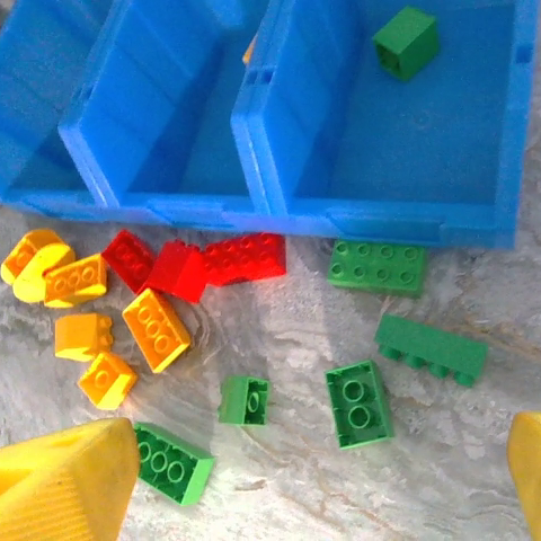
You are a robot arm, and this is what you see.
Any idea how far the green brick at (175, 467) is from the small green cube at (245, 395) in inches? Digits only.
2.9
From this photo, how wide is the small green cube at (245, 395) in inches? Digits only.
1.2
